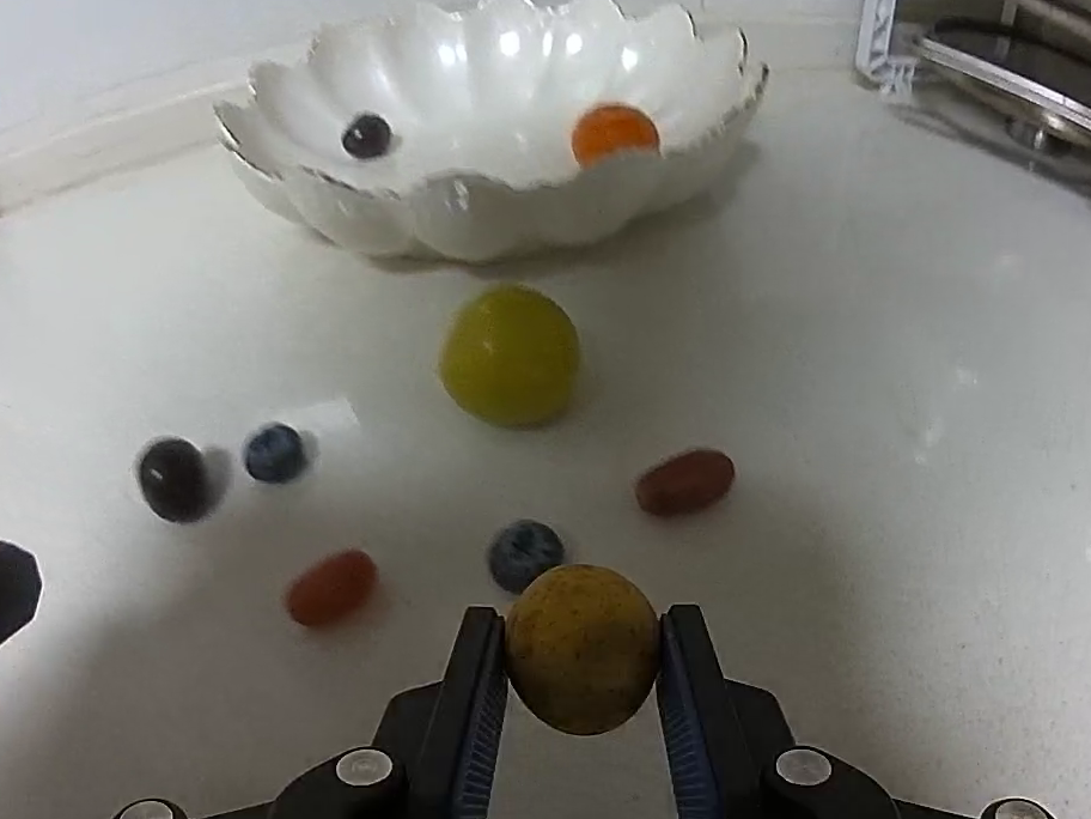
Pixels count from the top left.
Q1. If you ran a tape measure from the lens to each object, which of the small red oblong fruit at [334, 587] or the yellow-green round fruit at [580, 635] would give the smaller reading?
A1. the yellow-green round fruit

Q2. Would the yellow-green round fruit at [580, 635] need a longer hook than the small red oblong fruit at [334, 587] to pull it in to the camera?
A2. no

